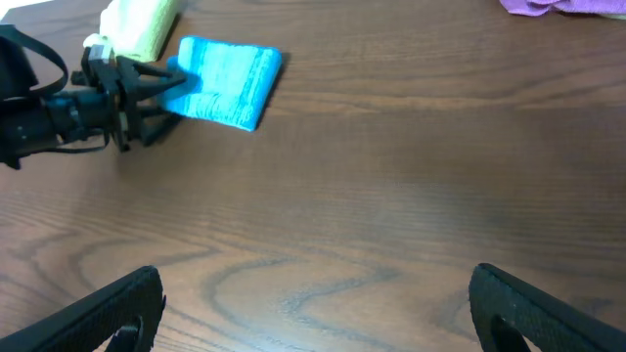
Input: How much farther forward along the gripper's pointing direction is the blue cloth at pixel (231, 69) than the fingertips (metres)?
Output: 0.371 m
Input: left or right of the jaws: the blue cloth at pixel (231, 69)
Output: left
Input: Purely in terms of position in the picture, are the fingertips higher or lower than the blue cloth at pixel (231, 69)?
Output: lower
